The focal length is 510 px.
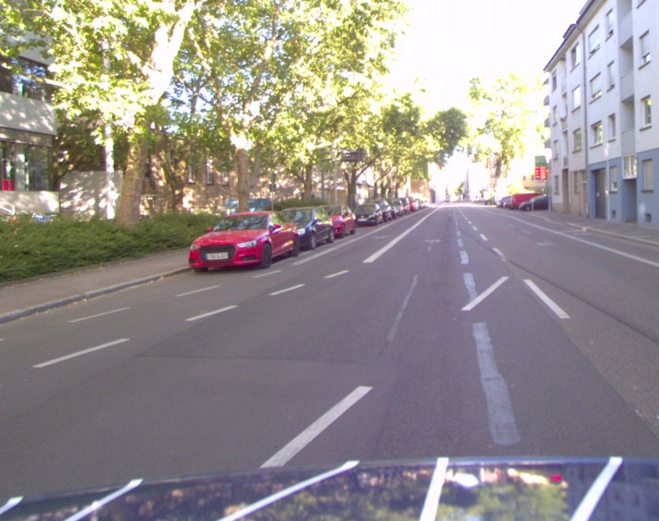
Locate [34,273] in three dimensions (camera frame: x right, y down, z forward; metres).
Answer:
(-5.87, 0.15, 12.46)

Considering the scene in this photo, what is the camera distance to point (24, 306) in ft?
34.1

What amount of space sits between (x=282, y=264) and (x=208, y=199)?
40.9 meters

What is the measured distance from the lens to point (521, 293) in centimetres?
850

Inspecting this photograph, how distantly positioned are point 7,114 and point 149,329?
25247 mm

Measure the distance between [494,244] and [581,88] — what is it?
19923 millimetres

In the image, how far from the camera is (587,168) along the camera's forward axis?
1152 inches

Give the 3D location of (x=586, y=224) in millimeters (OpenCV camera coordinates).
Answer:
(13399, -1767, 24272)

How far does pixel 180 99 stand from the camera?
133ft

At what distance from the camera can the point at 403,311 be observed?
25.8 ft

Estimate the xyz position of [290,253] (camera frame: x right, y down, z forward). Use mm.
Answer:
(-910, -266, 15202)

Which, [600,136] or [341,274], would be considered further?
[600,136]

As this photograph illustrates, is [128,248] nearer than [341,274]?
No

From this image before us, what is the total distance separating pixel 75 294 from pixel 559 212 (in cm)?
3565

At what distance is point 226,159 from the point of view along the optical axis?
48.9 m

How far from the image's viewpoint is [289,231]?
15.2 meters

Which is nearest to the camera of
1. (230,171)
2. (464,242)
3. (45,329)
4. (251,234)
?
(45,329)

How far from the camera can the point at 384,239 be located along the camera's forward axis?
21919 millimetres

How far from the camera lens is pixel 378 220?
32069 mm

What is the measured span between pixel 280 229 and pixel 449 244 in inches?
252

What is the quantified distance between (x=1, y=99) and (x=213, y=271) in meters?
21.4

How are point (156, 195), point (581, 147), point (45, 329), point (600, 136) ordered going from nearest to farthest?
point (45, 329) < point (600, 136) < point (581, 147) < point (156, 195)
